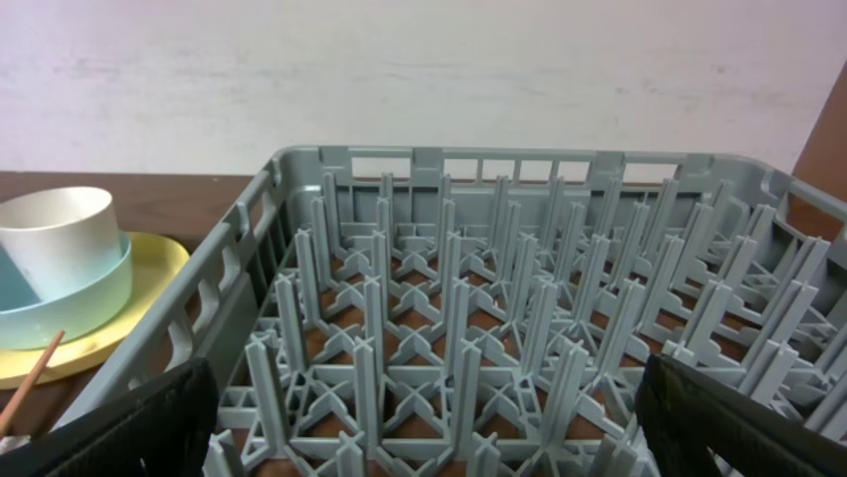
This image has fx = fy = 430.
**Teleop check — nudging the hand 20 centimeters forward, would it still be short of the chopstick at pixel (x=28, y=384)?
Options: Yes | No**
No

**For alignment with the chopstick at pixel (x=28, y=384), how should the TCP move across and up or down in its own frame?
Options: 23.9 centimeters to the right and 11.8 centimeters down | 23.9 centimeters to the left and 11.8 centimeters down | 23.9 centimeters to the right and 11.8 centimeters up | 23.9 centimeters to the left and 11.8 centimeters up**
23.9 centimeters to the left and 11.8 centimeters down

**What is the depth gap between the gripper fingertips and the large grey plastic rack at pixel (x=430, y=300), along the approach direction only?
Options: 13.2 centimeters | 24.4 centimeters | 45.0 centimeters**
24.4 centimeters

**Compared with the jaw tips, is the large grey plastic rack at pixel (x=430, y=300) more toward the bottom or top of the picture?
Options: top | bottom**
top

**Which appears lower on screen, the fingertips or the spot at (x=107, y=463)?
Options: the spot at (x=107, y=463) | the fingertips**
the spot at (x=107, y=463)

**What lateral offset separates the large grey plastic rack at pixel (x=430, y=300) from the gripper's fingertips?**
0.8 centimeters to the right

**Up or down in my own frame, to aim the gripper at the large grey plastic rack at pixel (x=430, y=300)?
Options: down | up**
down

